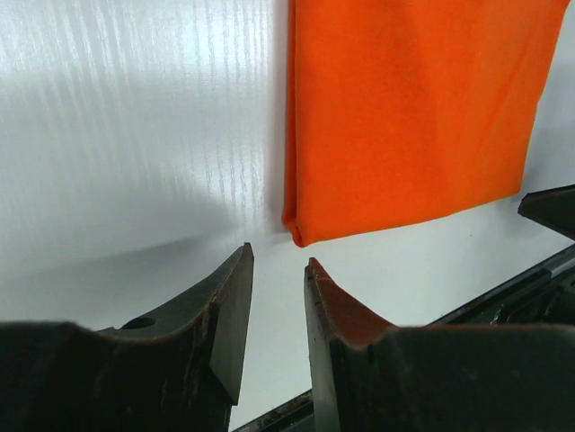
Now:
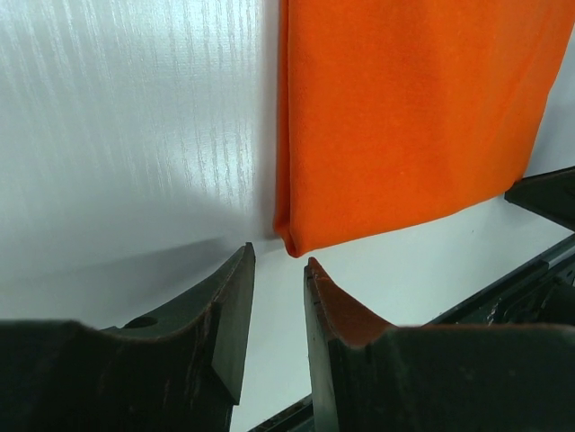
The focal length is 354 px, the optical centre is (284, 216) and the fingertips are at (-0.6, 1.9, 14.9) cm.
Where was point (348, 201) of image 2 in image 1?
[348, 198]
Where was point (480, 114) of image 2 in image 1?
[471, 126]
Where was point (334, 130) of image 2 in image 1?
[336, 134]
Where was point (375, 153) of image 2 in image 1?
[373, 156]
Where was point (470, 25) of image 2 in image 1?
[456, 43]
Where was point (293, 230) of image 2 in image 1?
[300, 223]
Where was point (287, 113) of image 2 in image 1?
[293, 121]
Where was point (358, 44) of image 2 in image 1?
[356, 60]
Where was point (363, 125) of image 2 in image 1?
[362, 131]
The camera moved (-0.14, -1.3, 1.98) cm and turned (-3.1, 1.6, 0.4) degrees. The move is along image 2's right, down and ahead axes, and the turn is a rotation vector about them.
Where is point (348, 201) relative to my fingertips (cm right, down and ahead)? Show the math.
Match in image 1: (348, 198)
Lens distortion: small
Corrected for the turn = (348, 198) rotated by (3.1, -1.6, -0.4) degrees = (338, 178)
Shift in y = 178 − 201 = -23 px
Pixels from centre = 178 − 216 = -38 px
Depth = (focal length × move down − pixels from centre × move ahead) ÷ shift = (354 × (-1.3) − (-38) × 1.98) ÷ (-23) = (-460.2 − (-75.24)) ÷ (-23) = -384.96 ÷ (-23) = 16.7 cm
Right of the camera = (x − centre x) × depth ÷ focal length = (348 − 284) × 16.7 ÷ 354 = 3.0 cm
Down from the camera = (y − centre y) × depth ÷ focal length = (201 − 216) × 16.7 ÷ 354 = -0.7 cm
Offset = (right, down, depth) − fingertips = (3.0, -0.7, 16.7) − (-0.6, 1.9, 14.9) = (3.6, -2.6, 1.8) cm
Is that point where the fingertips would close? no
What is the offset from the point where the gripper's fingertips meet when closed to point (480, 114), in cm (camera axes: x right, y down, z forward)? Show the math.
Match in image 1: (471, 126)
Lens distortion: small
Corrected for the turn = (471, 126) rotated by (3.1, -1.6, -0.4) degrees = (461, 105)
Shift in x = 461 − 480 = -19 px
Pixels from centre = 461 − 284 = 177 px
Depth = (focal length × move right − pixels from centre × move ahead) ÷ shift = (354 × (-0.14) − 177 × 1.98) ÷ (-19) = (-49.56 − 350.46) ÷ (-19) = -400.02 ÷ (-19) = 21.1 cm
Right of the camera ≈ 11.9 cm
Down from the camera ≈ -6.1 cm
Offset = (right, down, depth) − fingertips = (11.9, -6.1, 21.1) − (-0.6, 1.9, 14.9) = (12.5, -8.0, 6.2) cm
Is that point where the fingertips would close? no
